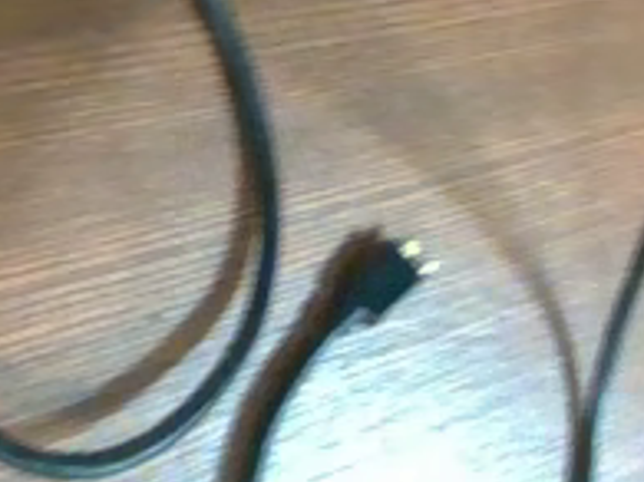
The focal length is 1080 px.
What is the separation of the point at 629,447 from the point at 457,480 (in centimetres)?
8.0

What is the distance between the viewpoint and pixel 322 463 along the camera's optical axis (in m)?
0.290

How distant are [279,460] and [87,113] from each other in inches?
4.02

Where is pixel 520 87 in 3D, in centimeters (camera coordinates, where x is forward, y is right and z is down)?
(34.3, 6.1, -4.8)

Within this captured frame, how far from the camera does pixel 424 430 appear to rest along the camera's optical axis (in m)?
0.314

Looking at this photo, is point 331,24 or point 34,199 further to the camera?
point 331,24

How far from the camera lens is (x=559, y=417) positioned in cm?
35.2

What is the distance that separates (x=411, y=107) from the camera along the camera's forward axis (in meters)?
0.312

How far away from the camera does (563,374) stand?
353 millimetres

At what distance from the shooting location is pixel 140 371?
10.03 inches

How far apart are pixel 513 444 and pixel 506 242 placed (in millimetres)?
60

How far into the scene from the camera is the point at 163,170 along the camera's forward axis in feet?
0.850

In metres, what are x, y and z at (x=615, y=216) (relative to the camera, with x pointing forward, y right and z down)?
(0.372, 0.096, -0.009)

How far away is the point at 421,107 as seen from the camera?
31.5cm

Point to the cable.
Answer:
(259, 193)

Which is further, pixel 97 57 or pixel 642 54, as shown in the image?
pixel 642 54

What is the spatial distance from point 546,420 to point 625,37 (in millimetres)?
133

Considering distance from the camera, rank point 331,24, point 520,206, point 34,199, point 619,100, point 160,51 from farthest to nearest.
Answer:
1. point 619,100
2. point 520,206
3. point 331,24
4. point 160,51
5. point 34,199
